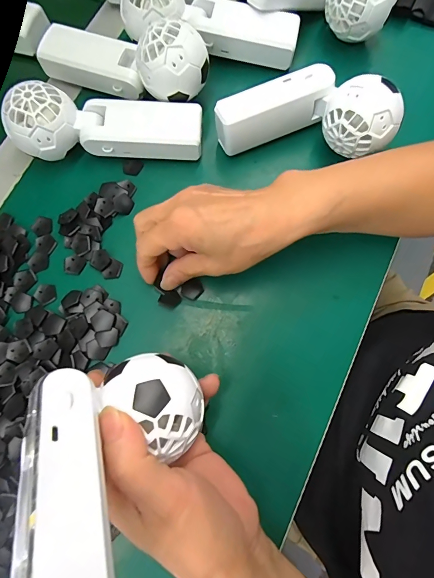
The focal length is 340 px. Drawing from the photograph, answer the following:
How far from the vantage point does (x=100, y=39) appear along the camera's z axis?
12.72 inches

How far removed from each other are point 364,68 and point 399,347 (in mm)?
308

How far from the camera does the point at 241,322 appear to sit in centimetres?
28.8

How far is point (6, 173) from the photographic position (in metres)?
0.328

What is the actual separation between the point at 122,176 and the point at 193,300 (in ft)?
0.462

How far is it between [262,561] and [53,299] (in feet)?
0.802

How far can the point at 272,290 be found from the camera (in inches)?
11.47

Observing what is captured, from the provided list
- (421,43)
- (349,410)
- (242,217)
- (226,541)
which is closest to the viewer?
(226,541)

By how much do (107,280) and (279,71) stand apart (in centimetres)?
27.3

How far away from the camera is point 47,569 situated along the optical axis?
11.1cm

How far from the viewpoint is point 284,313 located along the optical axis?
29.0 centimetres

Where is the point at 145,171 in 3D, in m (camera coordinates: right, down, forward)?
(-0.069, -0.113, 0.324)

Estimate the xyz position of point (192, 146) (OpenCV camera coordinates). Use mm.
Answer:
(-22, -128, 299)

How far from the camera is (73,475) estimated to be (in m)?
0.140

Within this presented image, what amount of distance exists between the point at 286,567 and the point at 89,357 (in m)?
0.198

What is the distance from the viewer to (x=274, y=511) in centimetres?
23.7

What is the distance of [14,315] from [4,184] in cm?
13.2

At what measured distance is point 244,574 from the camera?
0.169 meters

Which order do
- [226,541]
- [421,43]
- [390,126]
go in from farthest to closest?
[421,43] > [390,126] > [226,541]

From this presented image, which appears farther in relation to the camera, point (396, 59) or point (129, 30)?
point (396, 59)

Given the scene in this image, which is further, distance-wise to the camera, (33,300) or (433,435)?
(33,300)

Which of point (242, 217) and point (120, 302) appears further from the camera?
point (120, 302)

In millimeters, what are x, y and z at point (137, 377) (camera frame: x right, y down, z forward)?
(-43, 48, 184)
